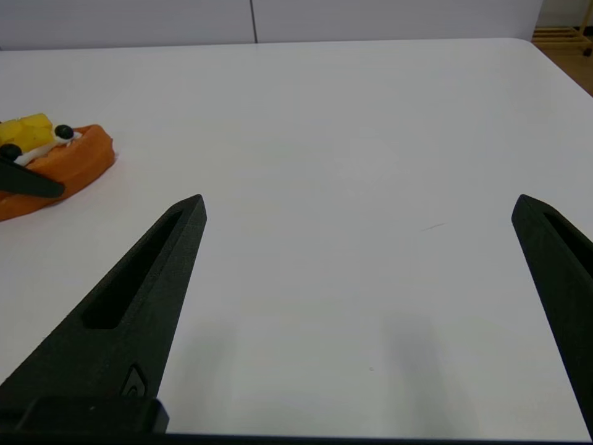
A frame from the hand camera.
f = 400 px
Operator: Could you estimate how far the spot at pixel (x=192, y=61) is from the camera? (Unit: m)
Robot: 0.546 m
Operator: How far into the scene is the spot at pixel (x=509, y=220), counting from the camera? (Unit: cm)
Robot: 29.1 cm
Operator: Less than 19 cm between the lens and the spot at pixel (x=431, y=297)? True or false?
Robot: false
